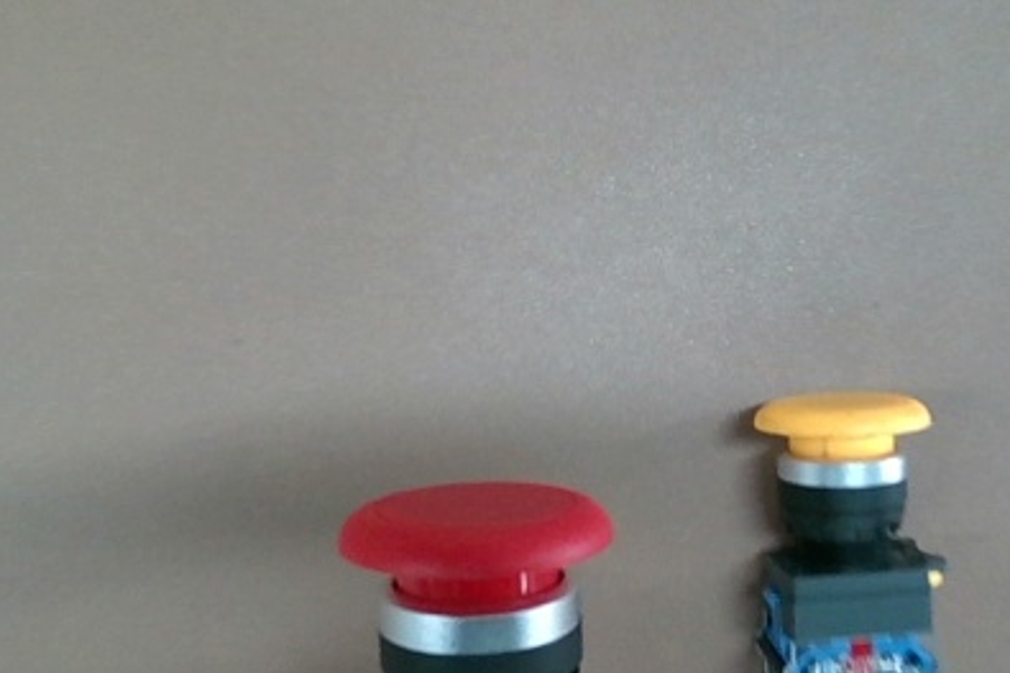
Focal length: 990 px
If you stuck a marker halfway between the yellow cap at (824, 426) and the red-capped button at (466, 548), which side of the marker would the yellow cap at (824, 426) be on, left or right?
Right.
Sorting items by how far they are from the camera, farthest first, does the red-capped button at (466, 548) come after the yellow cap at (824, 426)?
Yes.
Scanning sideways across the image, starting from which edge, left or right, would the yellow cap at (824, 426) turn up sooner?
Right.
